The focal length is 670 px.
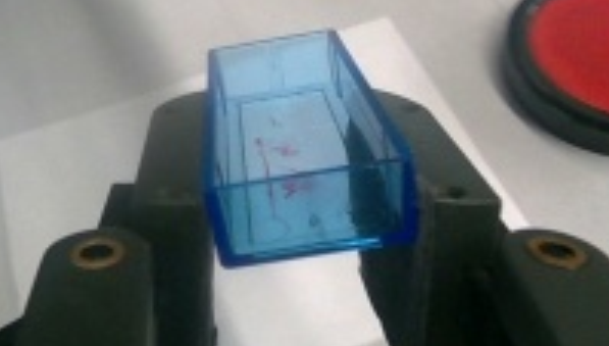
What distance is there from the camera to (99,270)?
0.068m

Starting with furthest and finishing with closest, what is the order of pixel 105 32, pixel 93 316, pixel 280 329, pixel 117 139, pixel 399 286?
pixel 105 32, pixel 117 139, pixel 280 329, pixel 399 286, pixel 93 316

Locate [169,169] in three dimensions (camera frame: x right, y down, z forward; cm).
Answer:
(-1.7, 0.0, 8.4)

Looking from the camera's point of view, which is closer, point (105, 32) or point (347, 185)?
point (347, 185)

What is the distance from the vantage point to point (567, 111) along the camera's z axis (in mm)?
210

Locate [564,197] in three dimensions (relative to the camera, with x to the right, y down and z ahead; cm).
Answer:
(7.6, 0.7, 20.8)

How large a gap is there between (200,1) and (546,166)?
13.3cm

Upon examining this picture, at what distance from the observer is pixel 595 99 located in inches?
8.31

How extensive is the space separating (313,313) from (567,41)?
0.396 ft

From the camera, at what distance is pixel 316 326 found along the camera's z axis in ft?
0.617

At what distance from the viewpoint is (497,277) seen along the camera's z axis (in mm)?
76

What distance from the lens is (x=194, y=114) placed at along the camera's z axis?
10.4 cm

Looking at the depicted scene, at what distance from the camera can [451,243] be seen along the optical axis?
3.08 inches

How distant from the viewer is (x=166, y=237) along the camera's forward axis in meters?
0.077

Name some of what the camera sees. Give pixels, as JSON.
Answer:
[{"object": "clear blue cap", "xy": [307, 148]}]

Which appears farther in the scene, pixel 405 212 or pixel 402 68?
pixel 402 68

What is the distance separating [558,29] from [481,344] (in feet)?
0.565

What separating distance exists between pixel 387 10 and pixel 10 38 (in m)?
0.142
